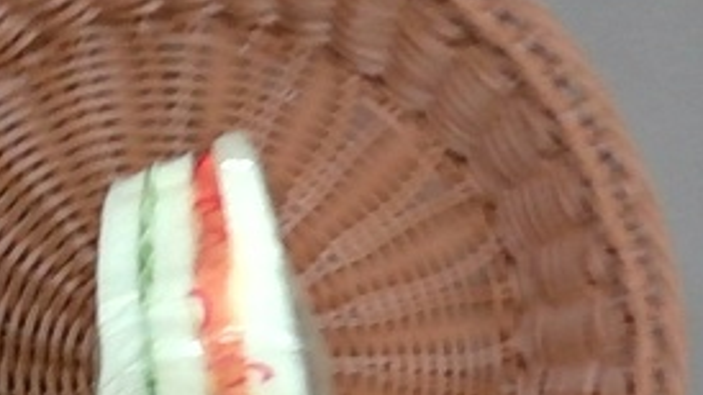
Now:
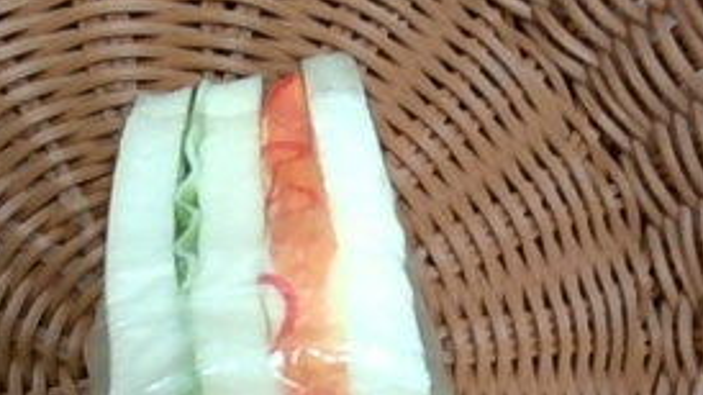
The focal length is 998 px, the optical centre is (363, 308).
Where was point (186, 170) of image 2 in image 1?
[143, 228]
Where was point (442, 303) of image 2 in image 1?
[345, 285]
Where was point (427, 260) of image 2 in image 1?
[331, 257]
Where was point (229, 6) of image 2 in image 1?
[170, 106]
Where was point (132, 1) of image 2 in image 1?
[104, 114]
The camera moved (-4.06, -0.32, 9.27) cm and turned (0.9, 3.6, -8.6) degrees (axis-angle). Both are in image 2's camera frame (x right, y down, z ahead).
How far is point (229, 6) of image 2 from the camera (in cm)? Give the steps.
Same point in image 1: (170, 106)
Lens distortion: small
With the camera's turn undone = (170, 106) rotated by (-0.9, -3.6, 8.6) degrees = (137, 88)
Disparity in x = 137 - 229 = -92 px
Pixels from centre = 137 - 363 = -226 px
Depth = (focal length * move right - pixels from centre * move ahead) / disparity = (998 * (-4.06) - (-226) * 9.27) / (-92) = (-4051.88 - (-2095.02)) / (-92) = -1956.86 / (-92) = 21.3 cm
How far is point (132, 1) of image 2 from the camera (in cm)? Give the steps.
Same point in image 1: (104, 114)
Lens distortion: small
With the camera's turn undone = (104, 114) rotated by (-0.9, -3.6, 8.6) degrees = (69, 85)
Disparity in y = 85 - 1 = 84 px
Pixels from centre = 85 - 308 = -223 px
Depth = (focal length * move down - pixels from centre * move ahead) / disparity = (998 * (-0.32) - (-223) * 9.27) / 84 = (-319.36 - (-2067.21)) / 84 = 1747.85 / 84 = 20.8 cm
